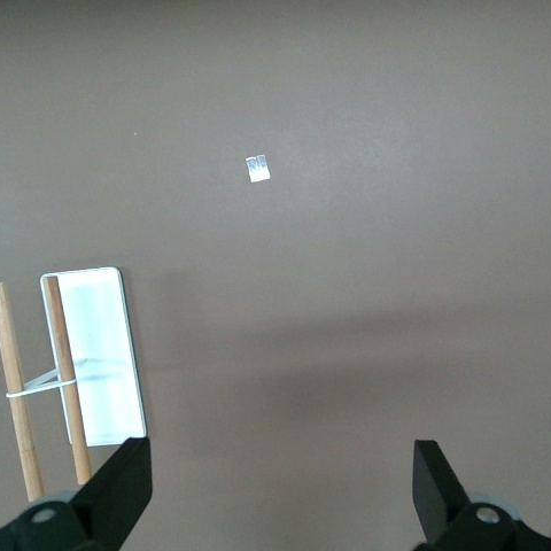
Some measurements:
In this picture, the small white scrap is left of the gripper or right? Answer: Left.
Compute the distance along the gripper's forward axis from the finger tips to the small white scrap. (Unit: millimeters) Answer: 408mm.
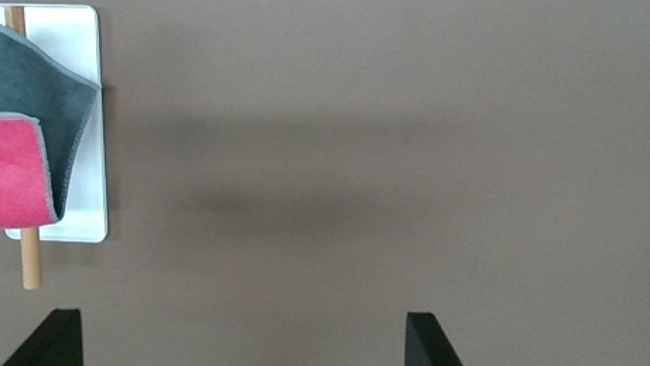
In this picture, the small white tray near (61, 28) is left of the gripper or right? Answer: Left.
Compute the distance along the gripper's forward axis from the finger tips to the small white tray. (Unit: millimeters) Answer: 373mm.
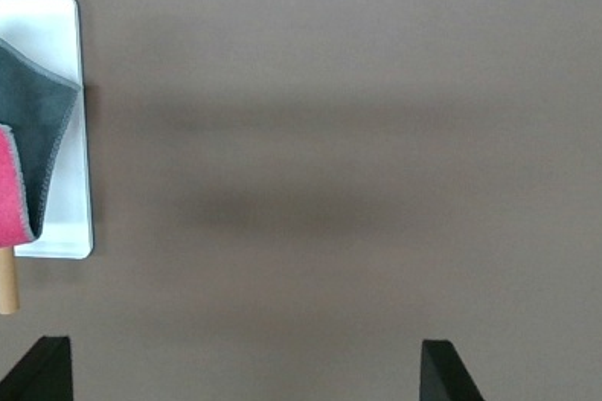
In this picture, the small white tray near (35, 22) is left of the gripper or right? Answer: Left.
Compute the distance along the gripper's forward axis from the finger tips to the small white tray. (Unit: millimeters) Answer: 349mm.
